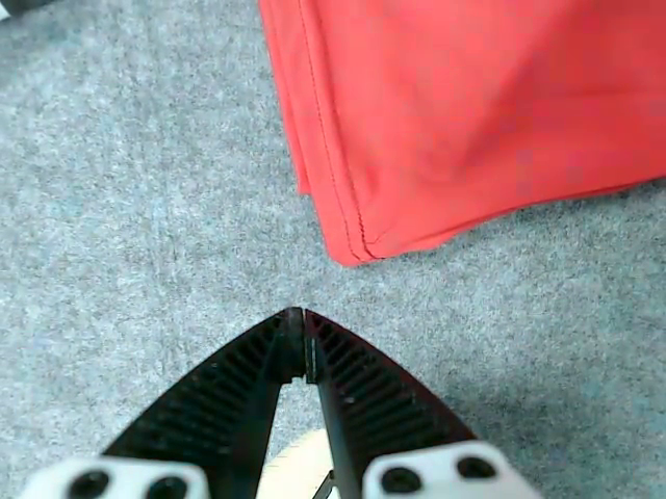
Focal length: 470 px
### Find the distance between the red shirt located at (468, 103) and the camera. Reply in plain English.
Depth: 191mm.

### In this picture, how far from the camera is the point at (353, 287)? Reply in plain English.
Approximately 223mm.

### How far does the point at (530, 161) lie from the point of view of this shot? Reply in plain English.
It's about 189mm away.

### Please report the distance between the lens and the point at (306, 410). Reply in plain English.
Maybe 235mm.

